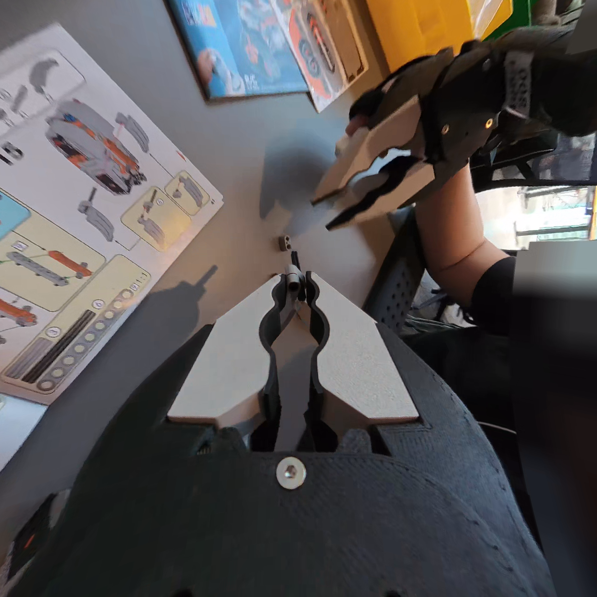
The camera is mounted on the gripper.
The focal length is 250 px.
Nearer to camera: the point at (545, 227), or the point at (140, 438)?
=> point at (140, 438)
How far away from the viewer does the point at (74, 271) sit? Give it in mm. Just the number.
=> 151
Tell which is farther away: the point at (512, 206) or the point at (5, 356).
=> point at (512, 206)
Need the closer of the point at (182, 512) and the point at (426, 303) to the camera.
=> point at (182, 512)
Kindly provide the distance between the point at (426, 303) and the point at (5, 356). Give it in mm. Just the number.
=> 2228
